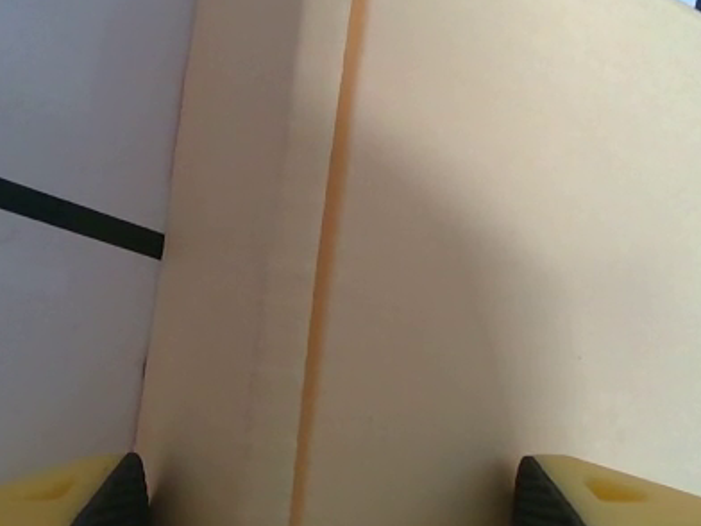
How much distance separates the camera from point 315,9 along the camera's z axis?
0.08 m

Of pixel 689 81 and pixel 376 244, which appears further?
pixel 689 81

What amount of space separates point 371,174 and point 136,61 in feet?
0.15

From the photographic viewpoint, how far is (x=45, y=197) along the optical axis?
97 millimetres

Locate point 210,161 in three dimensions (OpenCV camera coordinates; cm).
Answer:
(-1.9, -1.4, 9.3)

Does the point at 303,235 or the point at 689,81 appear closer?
the point at 303,235

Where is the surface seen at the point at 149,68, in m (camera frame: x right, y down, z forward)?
(-0.030, -0.029, 0.105)

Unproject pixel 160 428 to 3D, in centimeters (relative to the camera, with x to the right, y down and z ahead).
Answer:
(-2.6, 2.3, 9.7)

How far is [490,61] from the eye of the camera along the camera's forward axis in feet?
0.29

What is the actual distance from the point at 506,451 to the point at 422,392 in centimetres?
1.7

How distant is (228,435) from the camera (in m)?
0.08

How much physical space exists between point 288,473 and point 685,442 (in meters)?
0.07

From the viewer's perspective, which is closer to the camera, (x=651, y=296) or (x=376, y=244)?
(x=376, y=244)

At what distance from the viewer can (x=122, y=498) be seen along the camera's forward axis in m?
0.09

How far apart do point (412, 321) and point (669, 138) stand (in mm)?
54

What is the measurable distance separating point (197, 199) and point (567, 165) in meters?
0.05

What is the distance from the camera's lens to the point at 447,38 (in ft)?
0.28

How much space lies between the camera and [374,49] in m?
0.08

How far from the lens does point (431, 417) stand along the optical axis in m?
0.09

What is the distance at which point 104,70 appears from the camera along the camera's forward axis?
0.10 m

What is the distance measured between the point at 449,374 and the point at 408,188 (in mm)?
24
